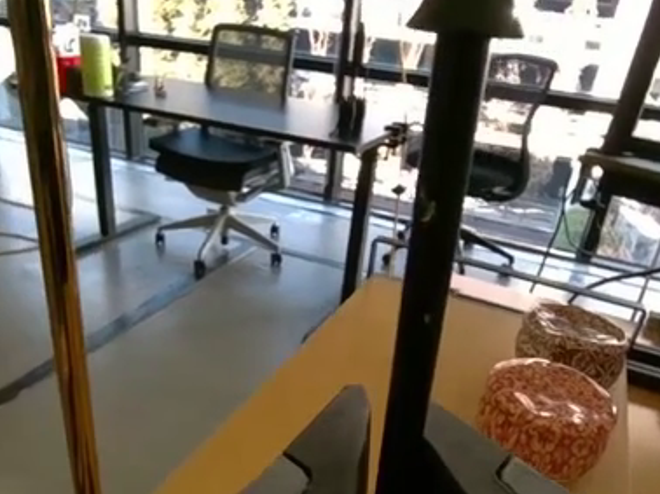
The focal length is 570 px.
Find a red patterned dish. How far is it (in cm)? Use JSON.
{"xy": [549, 411], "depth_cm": 26.1}
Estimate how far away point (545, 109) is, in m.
3.07
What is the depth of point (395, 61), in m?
3.27
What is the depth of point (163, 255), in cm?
282.4
